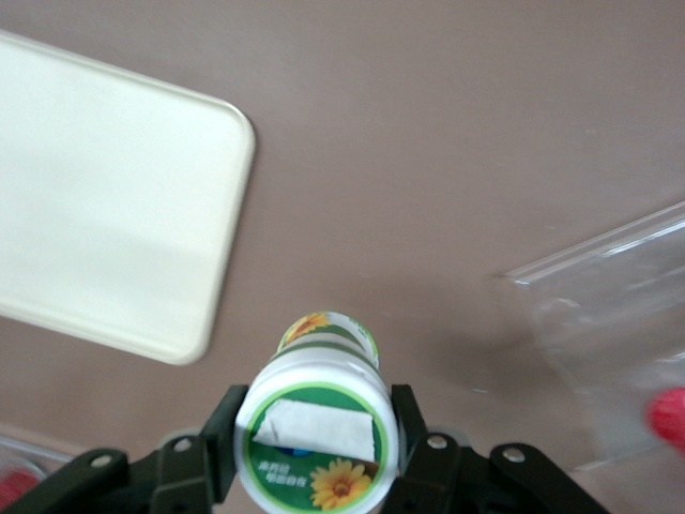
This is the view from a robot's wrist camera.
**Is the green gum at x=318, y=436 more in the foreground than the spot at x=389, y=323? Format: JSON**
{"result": true}

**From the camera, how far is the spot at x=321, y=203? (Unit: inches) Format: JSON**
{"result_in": 15.9}

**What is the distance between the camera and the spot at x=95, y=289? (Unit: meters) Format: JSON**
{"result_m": 0.424}

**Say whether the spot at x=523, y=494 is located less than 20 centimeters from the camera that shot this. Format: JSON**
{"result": true}

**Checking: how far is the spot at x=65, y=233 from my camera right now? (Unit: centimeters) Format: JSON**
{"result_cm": 41.4}

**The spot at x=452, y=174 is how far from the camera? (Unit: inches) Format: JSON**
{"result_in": 15.5}

